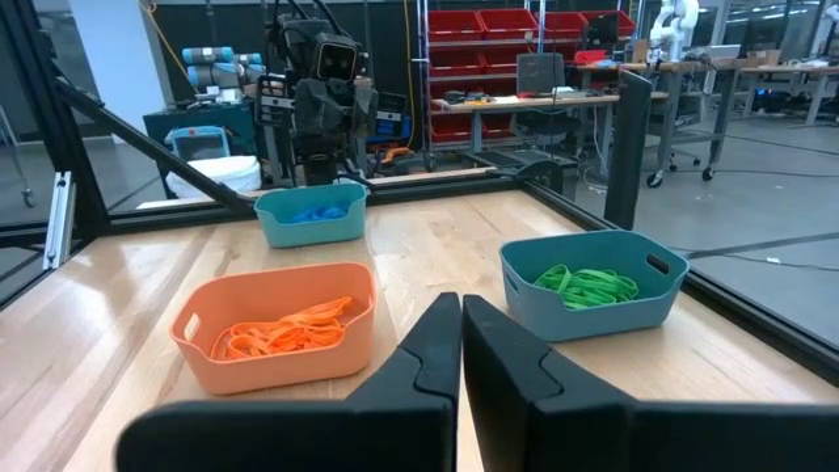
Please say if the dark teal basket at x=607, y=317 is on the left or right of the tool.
Right, as far as I can tell.
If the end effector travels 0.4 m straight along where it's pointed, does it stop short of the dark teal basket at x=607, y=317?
no
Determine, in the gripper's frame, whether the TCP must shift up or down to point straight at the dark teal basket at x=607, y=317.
Go down.
